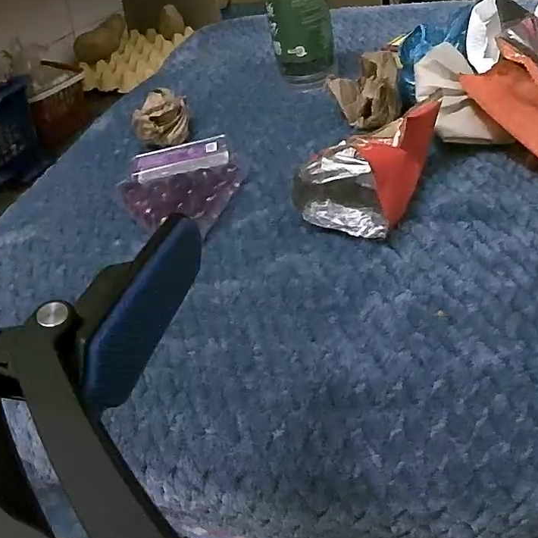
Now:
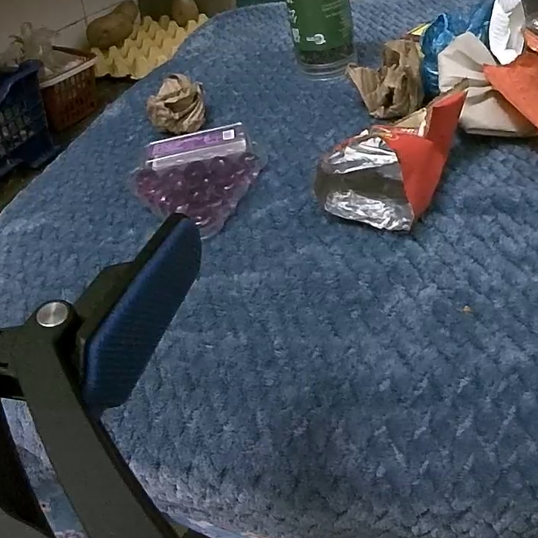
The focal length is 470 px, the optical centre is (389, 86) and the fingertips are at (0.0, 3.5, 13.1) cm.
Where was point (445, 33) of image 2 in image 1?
[422, 44]
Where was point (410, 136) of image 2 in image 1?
[384, 146]
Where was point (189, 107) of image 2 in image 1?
[173, 121]
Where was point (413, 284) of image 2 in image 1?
[388, 290]
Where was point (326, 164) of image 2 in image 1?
[303, 175]
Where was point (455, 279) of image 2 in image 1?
[430, 285]
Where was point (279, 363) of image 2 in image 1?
[258, 368]
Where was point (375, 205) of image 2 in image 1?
[352, 214]
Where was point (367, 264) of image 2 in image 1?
[345, 272]
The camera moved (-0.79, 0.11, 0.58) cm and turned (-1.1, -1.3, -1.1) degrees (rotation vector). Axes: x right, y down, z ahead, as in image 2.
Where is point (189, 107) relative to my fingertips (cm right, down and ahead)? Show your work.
Match in image 1: (173, 121)
Lens distortion: too large to triangulate
Depth by eye ≈ 33.0 cm
Right of the camera ≈ -15.0 cm
Down from the camera ≈ 1.6 cm
Offset = (right, down, depth) − fingertips = (-15.0, 1.6, 33.0) − (0.0, 3.5, 13.1) = (-15.0, -1.9, 19.9) cm
Would closing now pinch that exact spot? no
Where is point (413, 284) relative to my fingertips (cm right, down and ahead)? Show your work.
Match in image 1: (388, 290)
Lens distortion: too large to triangulate
Depth by eye ≈ 19.2 cm
Right of the camera ≈ 1.0 cm
Down from the camera ≈ 8.6 cm
Offset = (right, down, depth) − fingertips = (1.0, 8.6, 19.2) − (0.0, 3.5, 13.1) = (1.0, 5.1, 6.1) cm
Would closing now pinch that exact spot? no
